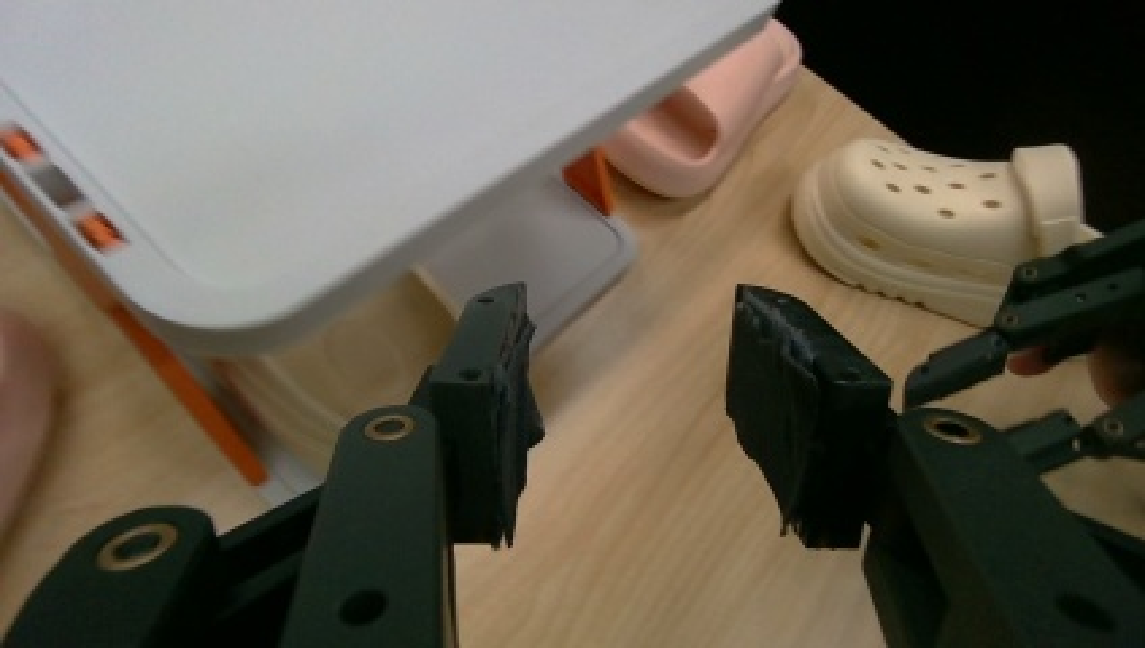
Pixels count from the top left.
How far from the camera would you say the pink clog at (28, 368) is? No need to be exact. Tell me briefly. 9 inches.
